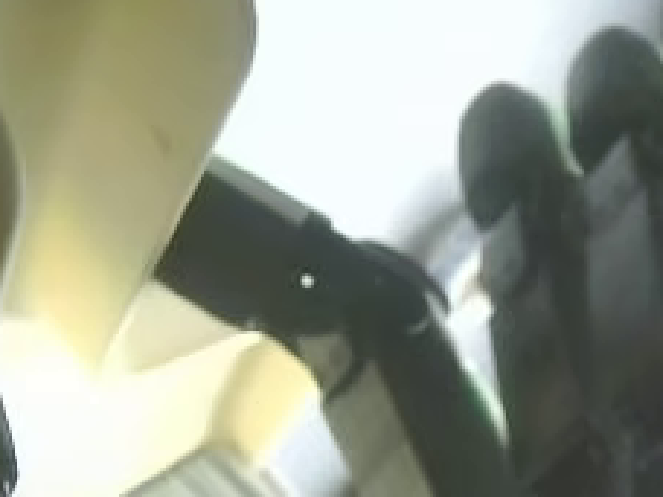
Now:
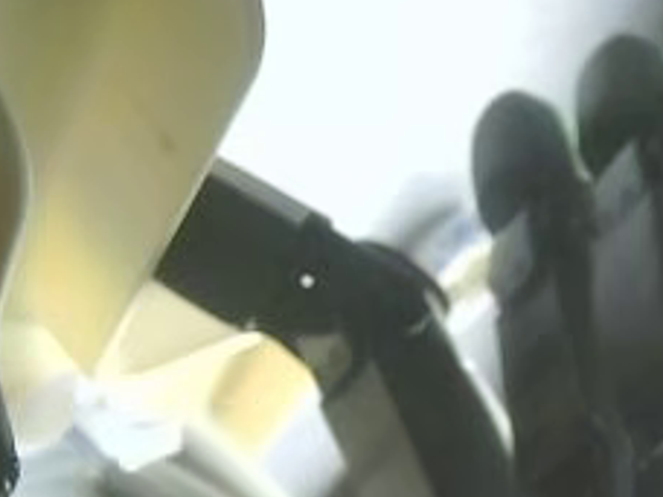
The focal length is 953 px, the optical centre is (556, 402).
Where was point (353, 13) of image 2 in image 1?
[375, 6]
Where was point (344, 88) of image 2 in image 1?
[365, 82]
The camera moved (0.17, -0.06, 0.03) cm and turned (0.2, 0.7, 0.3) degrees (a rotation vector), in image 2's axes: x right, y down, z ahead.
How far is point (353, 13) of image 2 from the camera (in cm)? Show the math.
Same point in image 1: (375, 6)
Lens distortion: small
Without the rotation = (375, 6) rotated by (-0.2, -0.7, -0.3) degrees = (361, 10)
Parallax in x = 361 - 353 = 8 px, too small to triangulate
Estimated depth ≈ 20.1 cm
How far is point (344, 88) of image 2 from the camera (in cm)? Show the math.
Same point in image 1: (365, 82)
Lens distortion: small
Without the rotation = (365, 82) rotated by (-0.2, -0.7, -0.3) degrees = (351, 86)
Parallax in x = 351 - 344 = 7 px, too small to triangulate
Estimated depth ≈ 21.5 cm
